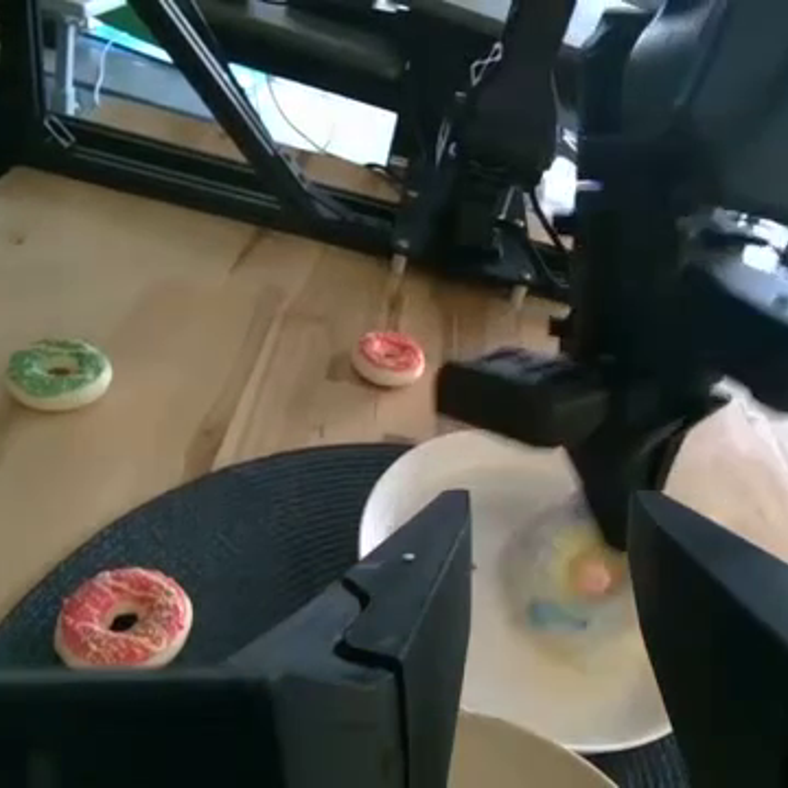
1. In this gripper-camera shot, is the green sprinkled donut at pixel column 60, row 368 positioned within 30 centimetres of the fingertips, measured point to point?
no
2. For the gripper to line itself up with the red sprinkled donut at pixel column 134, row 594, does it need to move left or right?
left
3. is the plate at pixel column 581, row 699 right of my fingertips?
yes
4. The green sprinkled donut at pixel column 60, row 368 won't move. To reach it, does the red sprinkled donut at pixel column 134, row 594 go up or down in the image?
up
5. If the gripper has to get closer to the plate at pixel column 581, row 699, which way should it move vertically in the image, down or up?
down
